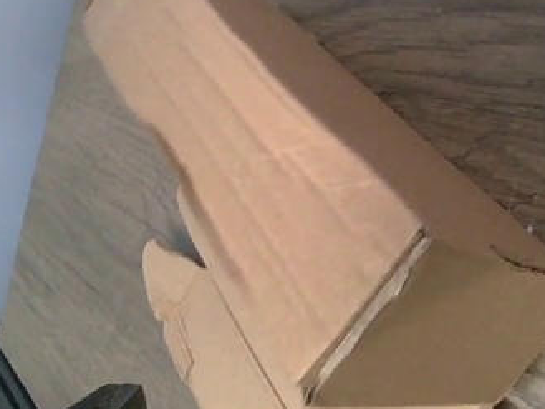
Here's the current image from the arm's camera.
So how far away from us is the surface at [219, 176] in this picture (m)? 0.190 m
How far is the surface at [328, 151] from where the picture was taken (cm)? 15.9 cm
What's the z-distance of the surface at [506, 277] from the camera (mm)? 156 mm
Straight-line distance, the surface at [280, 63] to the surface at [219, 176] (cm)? 4.2 cm
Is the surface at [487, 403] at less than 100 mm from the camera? No
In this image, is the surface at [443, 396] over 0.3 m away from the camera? No
